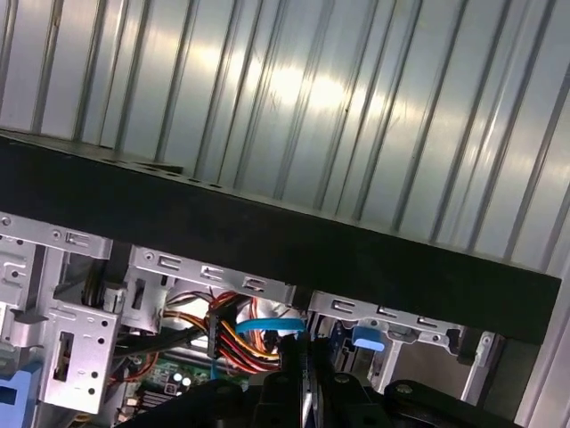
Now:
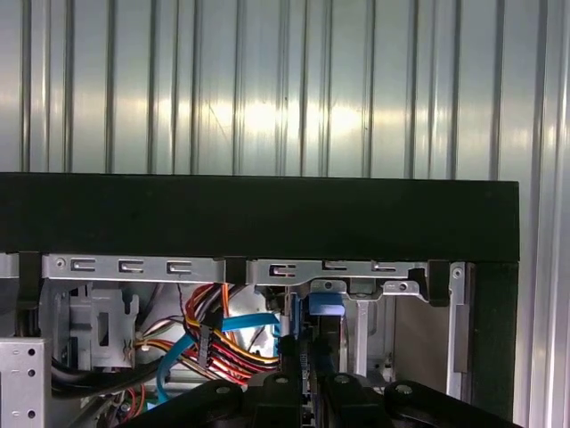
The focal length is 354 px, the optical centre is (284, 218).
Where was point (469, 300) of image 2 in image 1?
[490, 364]
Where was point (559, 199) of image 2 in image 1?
[567, 265]
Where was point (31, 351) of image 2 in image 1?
[104, 323]
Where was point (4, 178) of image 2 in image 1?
[115, 172]
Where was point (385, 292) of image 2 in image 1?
[419, 339]
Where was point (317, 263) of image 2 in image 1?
[373, 306]
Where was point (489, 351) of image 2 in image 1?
[495, 410]
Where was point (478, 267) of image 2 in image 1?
[507, 341]
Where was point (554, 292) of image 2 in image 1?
hidden
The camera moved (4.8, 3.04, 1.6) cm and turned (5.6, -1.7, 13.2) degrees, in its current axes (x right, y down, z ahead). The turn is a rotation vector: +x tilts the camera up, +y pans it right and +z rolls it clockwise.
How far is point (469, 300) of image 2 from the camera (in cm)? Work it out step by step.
Match in image 1: (490, 364)
Lens distortion: small
With the camera's turn undone = (490, 364) rotated by (-5.6, 1.7, -13.2) degrees = (547, 353)
Parallax in x = 547 - 469 = 78 px
Pixels from centre = 547 - 284 = 263 px
Depth = (focal length * move right - pixels from centre * move ahead) / parallax = (354 * 4.8 - 263 * 1.6) / 78 = (1699.2 - 420.8) / 78 = 1278.4 / 78 = 16.4 cm
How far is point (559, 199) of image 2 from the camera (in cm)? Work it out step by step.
Match in image 1: (567, 265)
Lens distortion: small
With the camera's turn undone = (567, 265) rotated by (-5.6, 1.7, -13.2) degrees = (595, 232)
Parallax in x = 595 - 559 = 36 px
Pixels from centre = 595 - 284 = 311 px
Depth = (focal length * move right - pixels from centre * move ahead) / parallax = (354 * 4.8 - 311 * 1.6) / 36 = (1699.2 - 497.6) / 36 = 1201.6 / 36 = 33.4 cm
